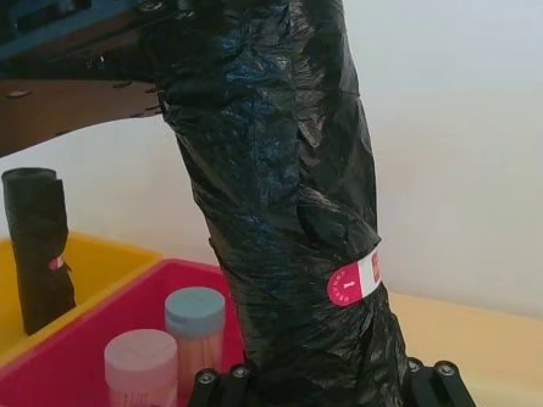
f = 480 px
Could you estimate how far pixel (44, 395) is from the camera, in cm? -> Maybe 35.6 cm.
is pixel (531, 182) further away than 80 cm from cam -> No
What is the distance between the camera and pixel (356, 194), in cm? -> About 11.3 cm.
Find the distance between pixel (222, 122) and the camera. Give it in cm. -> It's about 10.8 cm away.
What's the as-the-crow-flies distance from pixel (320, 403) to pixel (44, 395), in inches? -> Looks like 11.9 in.
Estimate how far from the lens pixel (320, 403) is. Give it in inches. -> 5.1 in.
